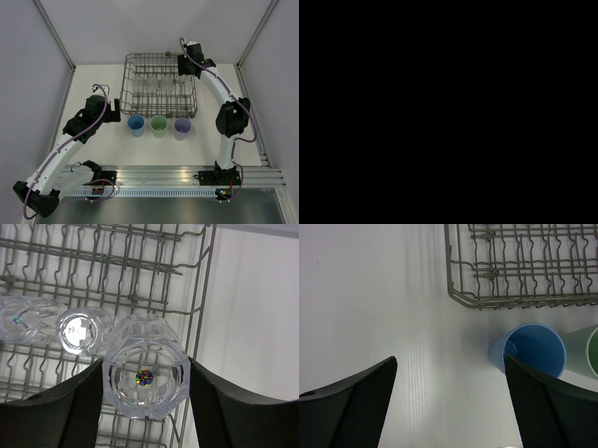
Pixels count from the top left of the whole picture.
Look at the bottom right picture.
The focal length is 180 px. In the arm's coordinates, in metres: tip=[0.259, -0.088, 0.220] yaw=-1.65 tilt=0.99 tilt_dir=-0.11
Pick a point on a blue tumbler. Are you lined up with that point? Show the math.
Blue tumbler: pixel (535, 350)
Going straight down, the gripper lands at: (445, 357)
Gap right in the image: about 0.145 m
Gap up in the image: about 0.011 m
Image right, in the arm's axes = (cos(yaw), sin(yaw)) = (cos(-1.65), sin(-1.65)) = (-0.079, -0.997)
Image up, in the arm's axes = (-sin(yaw), cos(yaw)) = (0.997, -0.079)
Move = gap right * image right + gap up * image up = 0.145 * (-0.079, -0.997) + 0.011 * (0.997, -0.079) = (0.000, -0.145) m
Target = tip + move = (0.259, -0.088) + (0.000, -0.145) = (0.259, -0.233) m
Length of the move = sqrt(0.000^2 + (-0.145)^2) = 0.145 m
Lined up (within 0.02 m)? 0.145 >= 0.02, so no
